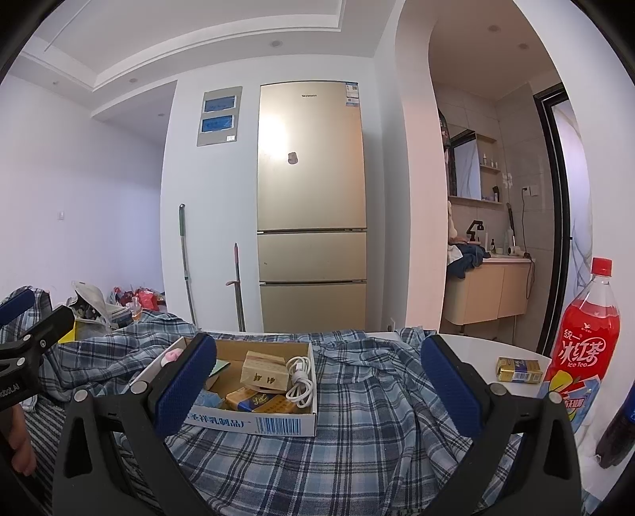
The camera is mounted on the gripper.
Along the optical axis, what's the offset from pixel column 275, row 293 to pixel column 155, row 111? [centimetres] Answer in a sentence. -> The range offset of pixel column 155, row 111 beyond pixel column 275, row 293 is 76.0 cm.
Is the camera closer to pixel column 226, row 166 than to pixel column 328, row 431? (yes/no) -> No.
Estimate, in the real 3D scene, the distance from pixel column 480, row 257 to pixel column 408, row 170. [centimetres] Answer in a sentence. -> The distance of pixel column 480, row 257 from pixel column 408, row 170 is about 64.6 cm.
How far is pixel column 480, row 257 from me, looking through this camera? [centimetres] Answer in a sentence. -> The estimated depth of pixel column 480, row 257 from the camera is 118.2 cm.
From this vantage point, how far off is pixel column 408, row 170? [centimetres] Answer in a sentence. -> In camera coordinates, pixel column 408, row 170 has a depth of 118.0 cm.
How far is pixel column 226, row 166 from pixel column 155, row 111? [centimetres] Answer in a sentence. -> In the real scene, pixel column 226, row 166 and pixel column 155, row 111 are separated by 165.2 cm, point to point.
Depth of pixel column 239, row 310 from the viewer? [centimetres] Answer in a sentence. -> The estimated depth of pixel column 239, row 310 from the camera is 136.7 cm.
